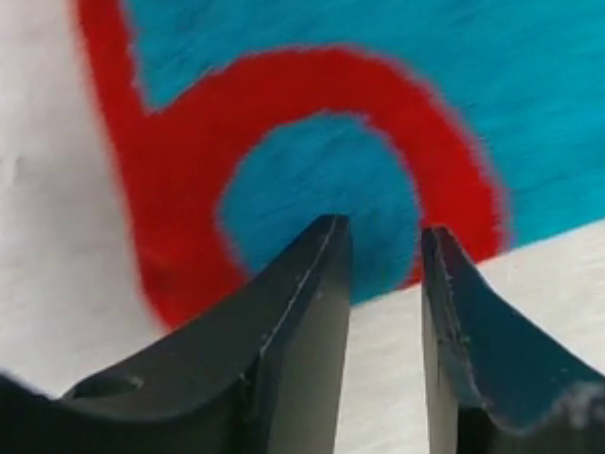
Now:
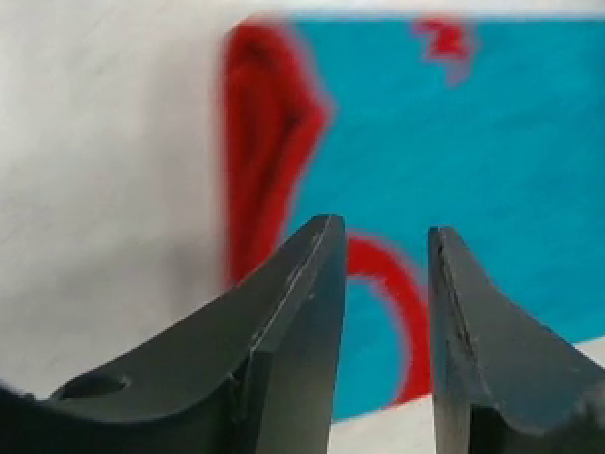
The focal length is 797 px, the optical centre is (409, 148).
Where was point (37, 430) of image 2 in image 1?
on the gripper
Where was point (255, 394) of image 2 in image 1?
on the gripper
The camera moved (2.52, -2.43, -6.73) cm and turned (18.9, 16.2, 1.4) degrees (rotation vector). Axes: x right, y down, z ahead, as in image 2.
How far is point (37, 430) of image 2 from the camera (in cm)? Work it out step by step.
In image 1: it moves with the camera, so can't triangulate
Estimated depth ≈ 3.9 cm
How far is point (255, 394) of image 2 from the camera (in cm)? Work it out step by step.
In image 1: it moves with the camera, so can't triangulate
Estimated depth ≈ 7.5 cm
